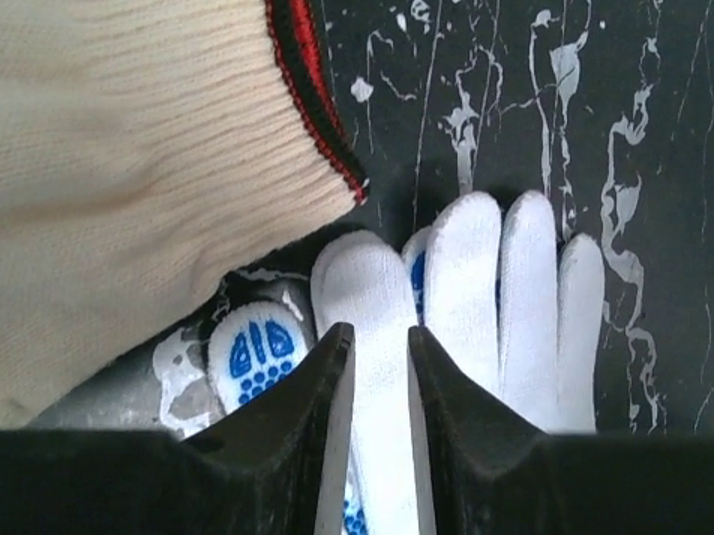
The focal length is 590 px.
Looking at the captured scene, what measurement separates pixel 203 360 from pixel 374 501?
7.2 cm

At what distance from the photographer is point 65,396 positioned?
0.486ft

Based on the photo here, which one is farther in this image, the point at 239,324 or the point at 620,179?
the point at 620,179

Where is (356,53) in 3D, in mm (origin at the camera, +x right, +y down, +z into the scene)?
(0, -60, 163)

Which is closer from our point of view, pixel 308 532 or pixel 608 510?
pixel 608 510

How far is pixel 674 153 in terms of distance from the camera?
23.5 centimetres

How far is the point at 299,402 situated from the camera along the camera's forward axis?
3.67 inches

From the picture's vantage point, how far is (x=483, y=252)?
182 mm

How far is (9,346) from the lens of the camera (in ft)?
0.445

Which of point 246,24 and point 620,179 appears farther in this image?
point 620,179

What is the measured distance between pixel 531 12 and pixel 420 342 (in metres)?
0.124

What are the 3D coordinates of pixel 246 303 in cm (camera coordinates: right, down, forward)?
(-3.0, 1.0, 16.5)

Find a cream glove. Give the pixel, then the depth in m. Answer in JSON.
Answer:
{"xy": [95, 125], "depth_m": 0.128}

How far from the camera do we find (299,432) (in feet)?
0.265

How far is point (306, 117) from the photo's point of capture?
151mm

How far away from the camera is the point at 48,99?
123 millimetres

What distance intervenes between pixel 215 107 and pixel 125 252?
0.040 m
